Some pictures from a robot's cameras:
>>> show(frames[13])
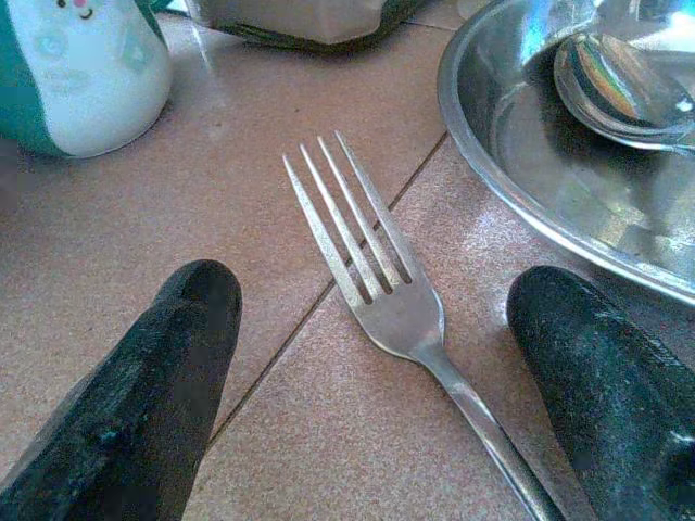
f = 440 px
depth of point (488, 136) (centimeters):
13.2
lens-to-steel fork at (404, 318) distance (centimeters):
11.3
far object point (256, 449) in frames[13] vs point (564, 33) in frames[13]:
point (564, 33) in frames[13]
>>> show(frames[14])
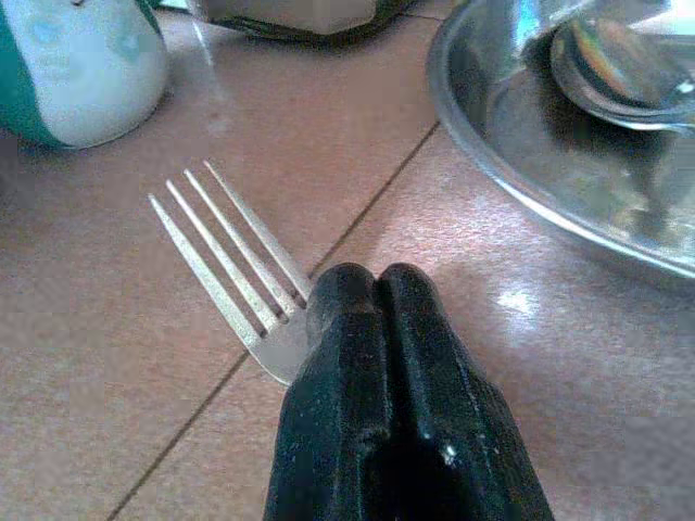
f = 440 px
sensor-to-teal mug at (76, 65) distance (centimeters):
14.7
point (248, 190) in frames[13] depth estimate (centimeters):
15.0
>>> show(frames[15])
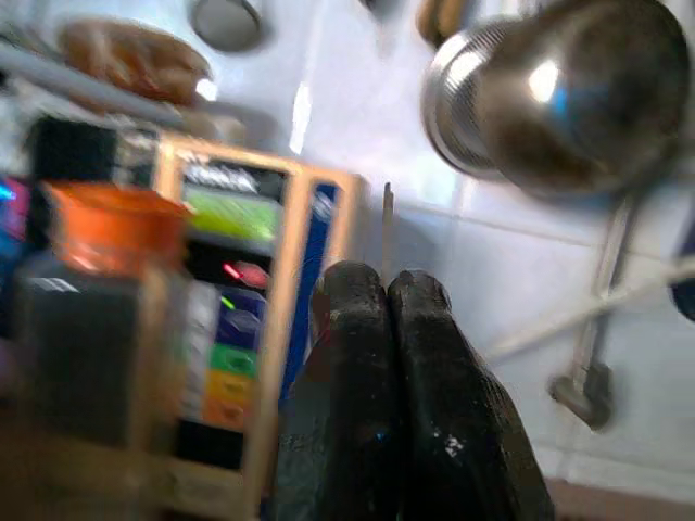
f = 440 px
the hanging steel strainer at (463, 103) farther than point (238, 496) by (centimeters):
13.2
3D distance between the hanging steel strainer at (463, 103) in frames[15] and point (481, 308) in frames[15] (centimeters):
21.9
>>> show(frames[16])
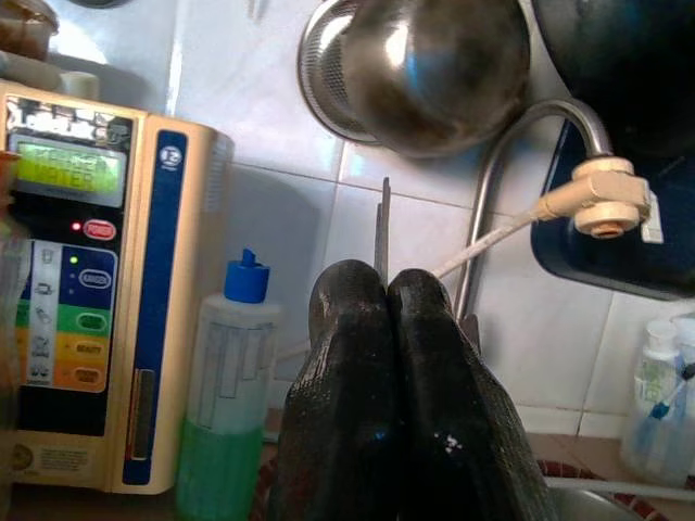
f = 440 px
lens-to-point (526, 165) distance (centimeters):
52.7
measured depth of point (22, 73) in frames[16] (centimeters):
32.8
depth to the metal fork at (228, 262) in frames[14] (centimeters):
12.8
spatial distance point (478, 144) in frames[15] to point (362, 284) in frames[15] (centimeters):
41.4
